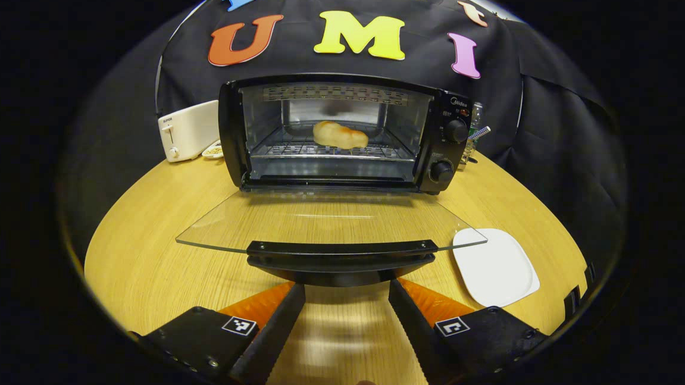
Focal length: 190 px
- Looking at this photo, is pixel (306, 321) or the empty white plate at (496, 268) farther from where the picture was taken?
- The empty white plate at (496, 268)
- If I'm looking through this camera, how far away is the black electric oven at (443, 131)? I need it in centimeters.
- 19.9 centimeters
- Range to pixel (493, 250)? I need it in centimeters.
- 17.2 centimeters
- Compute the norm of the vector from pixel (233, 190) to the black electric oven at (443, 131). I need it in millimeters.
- 326 millimeters
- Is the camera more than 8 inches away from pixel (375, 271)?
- No
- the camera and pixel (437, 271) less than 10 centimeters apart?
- No
